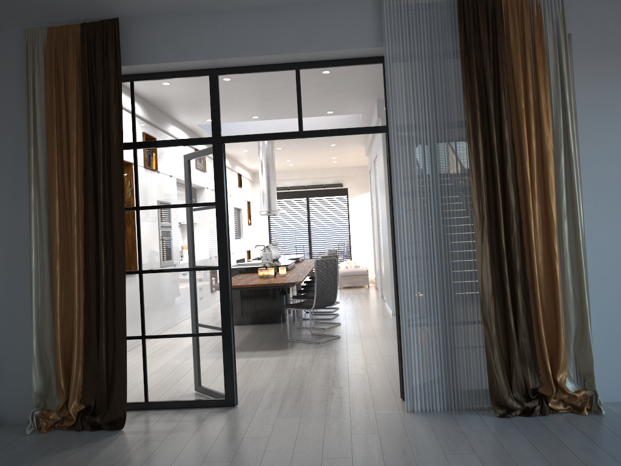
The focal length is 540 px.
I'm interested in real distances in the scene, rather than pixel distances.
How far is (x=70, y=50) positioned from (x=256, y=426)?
313cm

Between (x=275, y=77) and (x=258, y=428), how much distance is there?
2645mm

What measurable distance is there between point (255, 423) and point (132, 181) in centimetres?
212

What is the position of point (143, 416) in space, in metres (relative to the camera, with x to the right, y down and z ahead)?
(-1.28, 1.52, 4.13)

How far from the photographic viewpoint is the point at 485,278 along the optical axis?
3752mm

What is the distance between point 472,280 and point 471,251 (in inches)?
8.2

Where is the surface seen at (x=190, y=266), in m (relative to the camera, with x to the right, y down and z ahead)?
(-0.96, 0.38, 4.31)

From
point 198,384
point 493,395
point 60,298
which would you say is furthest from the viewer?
point 198,384

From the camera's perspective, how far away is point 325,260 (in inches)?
263

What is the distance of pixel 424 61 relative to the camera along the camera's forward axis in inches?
157

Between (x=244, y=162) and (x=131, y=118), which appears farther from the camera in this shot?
(x=244, y=162)

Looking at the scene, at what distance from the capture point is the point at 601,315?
3.90 metres

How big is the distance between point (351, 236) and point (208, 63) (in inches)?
505

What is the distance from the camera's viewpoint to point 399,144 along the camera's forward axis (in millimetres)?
3967

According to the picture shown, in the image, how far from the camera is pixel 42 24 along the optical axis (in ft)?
13.8

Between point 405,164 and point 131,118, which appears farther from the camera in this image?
point 131,118

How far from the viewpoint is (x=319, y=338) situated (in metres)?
6.84

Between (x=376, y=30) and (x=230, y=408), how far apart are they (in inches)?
123

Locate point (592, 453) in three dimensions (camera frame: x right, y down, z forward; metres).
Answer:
(1.60, 1.33, 3.05)

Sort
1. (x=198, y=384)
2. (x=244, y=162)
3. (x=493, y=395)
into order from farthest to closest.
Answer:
(x=244, y=162)
(x=198, y=384)
(x=493, y=395)

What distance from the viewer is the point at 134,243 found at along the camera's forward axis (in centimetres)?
434

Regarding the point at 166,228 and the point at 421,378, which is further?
the point at 166,228

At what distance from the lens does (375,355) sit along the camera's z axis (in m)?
5.72
